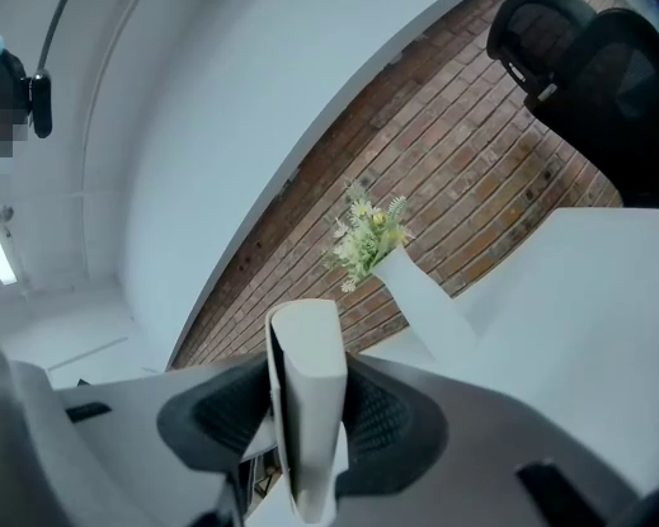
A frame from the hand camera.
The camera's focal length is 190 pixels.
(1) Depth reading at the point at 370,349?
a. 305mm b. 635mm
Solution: b
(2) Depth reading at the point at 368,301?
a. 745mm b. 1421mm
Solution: a
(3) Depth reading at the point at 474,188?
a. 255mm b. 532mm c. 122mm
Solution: b
